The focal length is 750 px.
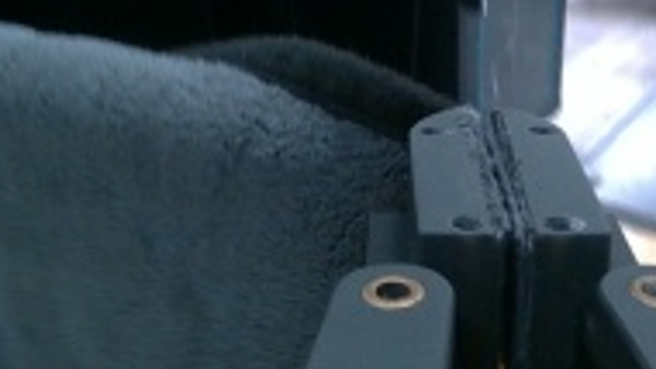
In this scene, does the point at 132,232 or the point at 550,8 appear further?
the point at 550,8

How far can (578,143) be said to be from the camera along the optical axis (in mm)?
2132

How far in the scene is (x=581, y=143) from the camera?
2.130 meters

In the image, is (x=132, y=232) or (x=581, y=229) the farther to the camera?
(x=132, y=232)

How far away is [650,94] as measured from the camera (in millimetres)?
2414

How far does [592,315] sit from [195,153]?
0.291ft

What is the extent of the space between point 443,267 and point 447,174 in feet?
0.049

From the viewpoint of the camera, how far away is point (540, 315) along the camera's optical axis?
7.9 centimetres

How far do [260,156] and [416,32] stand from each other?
146.3 cm

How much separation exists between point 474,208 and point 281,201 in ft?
0.205

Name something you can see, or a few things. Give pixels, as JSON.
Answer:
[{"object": "towel", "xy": [70, 250]}]

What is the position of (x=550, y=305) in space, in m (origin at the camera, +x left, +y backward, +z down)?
(-0.024, -0.079, 0.013)

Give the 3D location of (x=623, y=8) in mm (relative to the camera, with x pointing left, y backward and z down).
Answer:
(-1371, -3298, -815)

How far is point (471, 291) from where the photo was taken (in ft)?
0.265

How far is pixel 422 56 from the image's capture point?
5.170ft

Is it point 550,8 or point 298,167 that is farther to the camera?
point 550,8

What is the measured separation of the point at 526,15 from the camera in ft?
6.191

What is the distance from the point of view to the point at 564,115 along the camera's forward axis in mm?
2310
